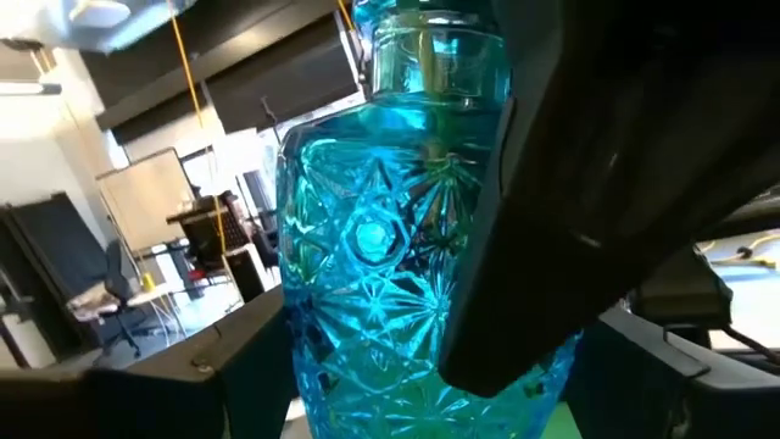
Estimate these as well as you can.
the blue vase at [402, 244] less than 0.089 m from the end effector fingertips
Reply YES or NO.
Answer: YES
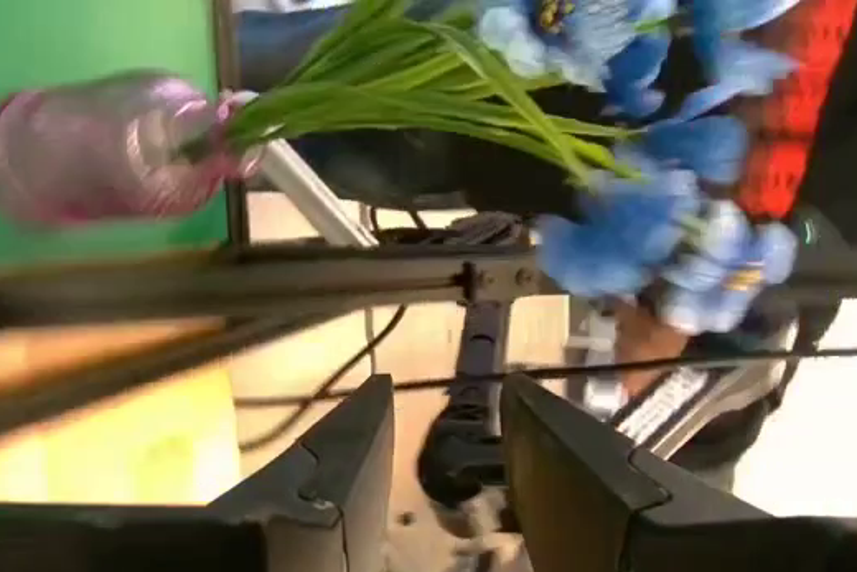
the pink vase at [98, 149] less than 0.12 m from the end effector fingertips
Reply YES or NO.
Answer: NO
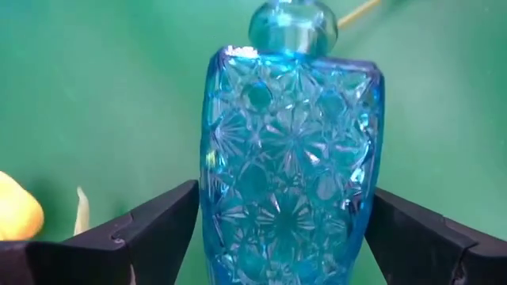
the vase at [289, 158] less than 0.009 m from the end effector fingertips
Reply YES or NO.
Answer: NO
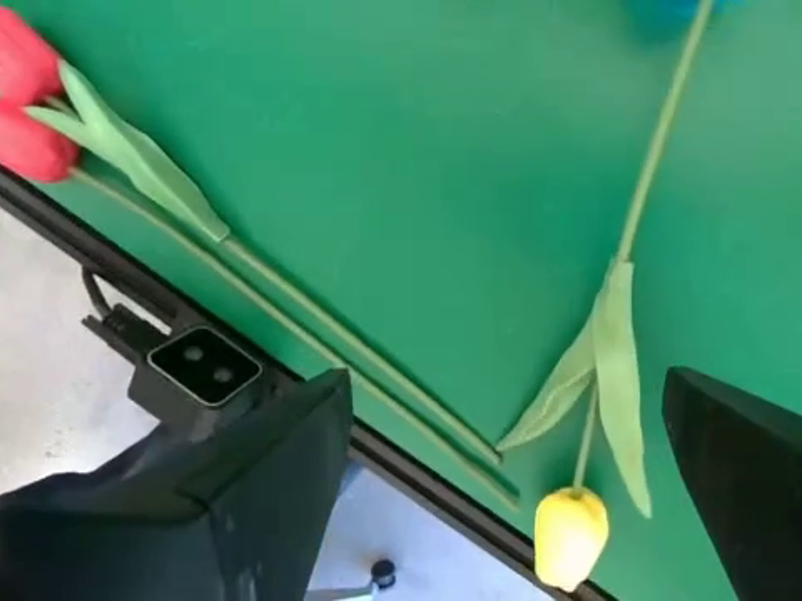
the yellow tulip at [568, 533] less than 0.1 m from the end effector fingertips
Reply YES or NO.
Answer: NO
